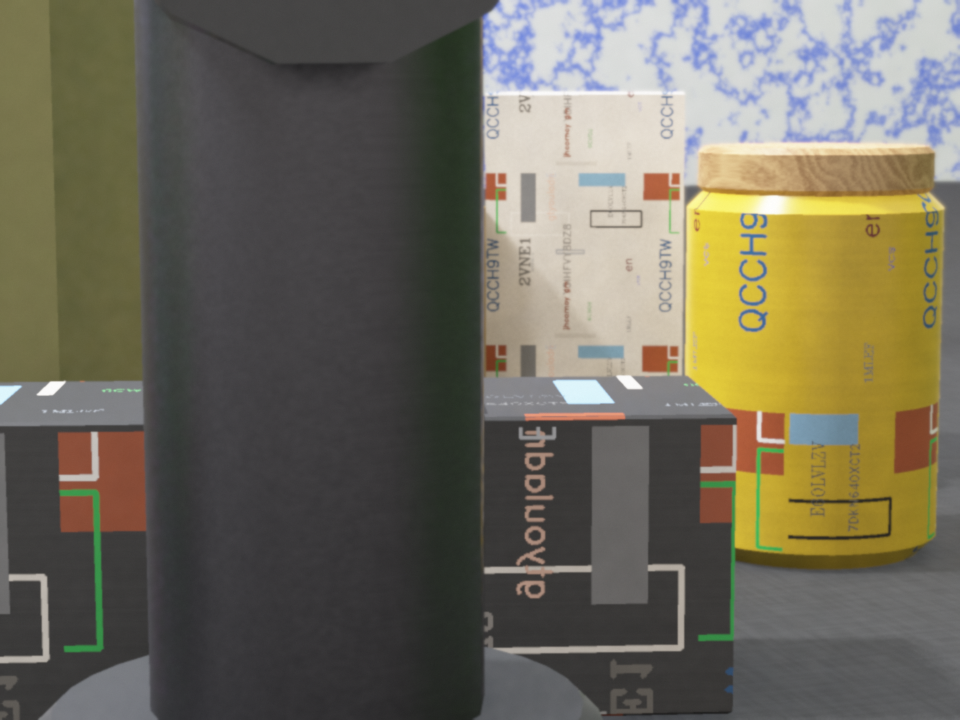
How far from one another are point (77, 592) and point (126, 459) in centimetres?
3.4

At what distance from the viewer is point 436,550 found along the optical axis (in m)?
0.36

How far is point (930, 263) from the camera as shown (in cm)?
64.7

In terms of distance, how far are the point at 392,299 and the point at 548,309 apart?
0.42m

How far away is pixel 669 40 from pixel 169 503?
10.099 feet

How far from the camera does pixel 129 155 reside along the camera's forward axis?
25.49 inches

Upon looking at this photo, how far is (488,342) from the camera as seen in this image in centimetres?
77.8

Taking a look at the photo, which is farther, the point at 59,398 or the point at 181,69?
the point at 59,398

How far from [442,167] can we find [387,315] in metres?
0.03

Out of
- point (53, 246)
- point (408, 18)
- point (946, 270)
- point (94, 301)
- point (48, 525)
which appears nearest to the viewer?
point (408, 18)

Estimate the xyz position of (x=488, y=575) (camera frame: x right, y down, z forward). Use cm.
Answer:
(0.2, 5.1, 48.9)

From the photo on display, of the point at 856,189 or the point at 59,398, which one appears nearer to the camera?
the point at 59,398

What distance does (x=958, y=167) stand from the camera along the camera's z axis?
356.0 cm

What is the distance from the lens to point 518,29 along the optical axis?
329.1 cm

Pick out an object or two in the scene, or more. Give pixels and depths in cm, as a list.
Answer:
- jar (821, 344): 63.4 cm

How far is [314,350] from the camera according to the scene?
1.147ft

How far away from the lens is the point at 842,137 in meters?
3.49

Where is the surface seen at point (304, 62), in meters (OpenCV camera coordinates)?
(-0.028, -0.048, 0.330)
